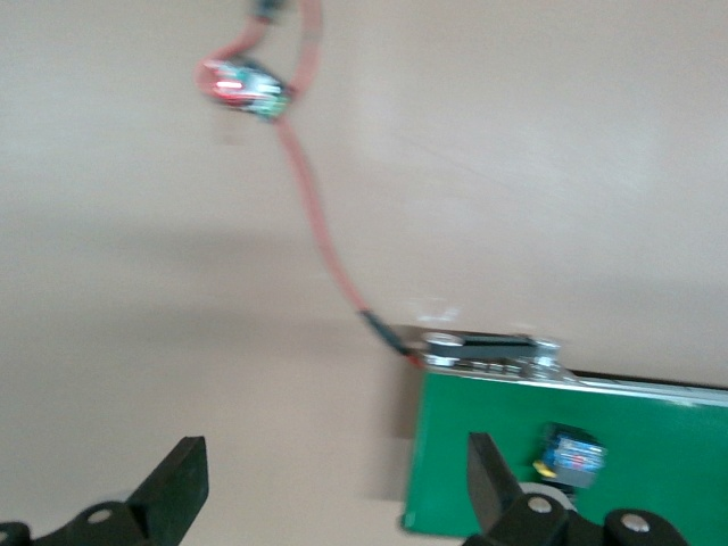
How far does the surface at (x=345, y=396) lie from the point of view of this shot? Measure in cm.
43.6
How far do you reckon the surface at (x=364, y=55) is from the surface at (x=534, y=243)? Measure in cm.
22.9
Check whether the distance from the camera to the surface at (x=431, y=138) exceeds 90cm. Yes or no?
No.
